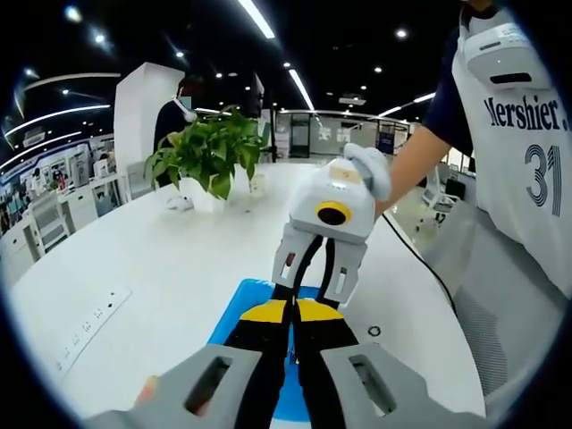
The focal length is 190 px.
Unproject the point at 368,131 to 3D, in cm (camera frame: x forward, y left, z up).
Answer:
(508.3, -252.0, 261.5)

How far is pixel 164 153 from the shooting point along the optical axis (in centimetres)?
45.0

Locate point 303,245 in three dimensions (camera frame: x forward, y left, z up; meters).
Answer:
(0.189, -0.016, -0.030)

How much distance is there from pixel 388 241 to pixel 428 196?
2017 mm

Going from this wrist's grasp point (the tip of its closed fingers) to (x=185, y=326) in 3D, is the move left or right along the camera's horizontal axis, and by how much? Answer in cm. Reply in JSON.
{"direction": "left", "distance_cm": 15.2}

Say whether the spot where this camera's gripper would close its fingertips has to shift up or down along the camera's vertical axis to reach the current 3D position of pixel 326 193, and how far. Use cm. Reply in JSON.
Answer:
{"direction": "up", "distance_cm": 7.6}

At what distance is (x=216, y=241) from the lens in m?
0.436

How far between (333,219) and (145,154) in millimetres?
3226

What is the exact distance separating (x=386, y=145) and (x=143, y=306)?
20.907 ft

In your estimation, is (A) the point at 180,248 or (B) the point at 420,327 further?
(A) the point at 180,248

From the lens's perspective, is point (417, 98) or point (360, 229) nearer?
point (360, 229)

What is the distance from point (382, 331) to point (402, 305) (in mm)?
69

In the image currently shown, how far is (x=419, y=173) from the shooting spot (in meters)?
0.254

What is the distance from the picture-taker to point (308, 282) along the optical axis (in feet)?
1.030

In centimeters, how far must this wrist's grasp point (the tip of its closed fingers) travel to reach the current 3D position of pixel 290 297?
5.3

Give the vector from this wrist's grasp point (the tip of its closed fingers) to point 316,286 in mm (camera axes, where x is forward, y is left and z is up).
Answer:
(190, -46, -64)

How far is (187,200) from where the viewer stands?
623mm

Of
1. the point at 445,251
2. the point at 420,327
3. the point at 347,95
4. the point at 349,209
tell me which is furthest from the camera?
the point at 347,95

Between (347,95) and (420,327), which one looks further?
(347,95)

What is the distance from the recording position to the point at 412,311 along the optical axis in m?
0.226

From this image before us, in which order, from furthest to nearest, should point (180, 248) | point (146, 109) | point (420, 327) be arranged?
1. point (146, 109)
2. point (180, 248)
3. point (420, 327)

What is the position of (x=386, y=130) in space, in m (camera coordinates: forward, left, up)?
(4.961, -3.134, 2.691)

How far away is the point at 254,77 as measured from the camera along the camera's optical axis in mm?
1308

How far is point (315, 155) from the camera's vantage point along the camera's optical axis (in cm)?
548.7

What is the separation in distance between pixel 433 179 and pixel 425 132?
2.071m

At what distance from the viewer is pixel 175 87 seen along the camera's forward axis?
93.28 inches

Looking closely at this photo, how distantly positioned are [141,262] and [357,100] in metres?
5.951
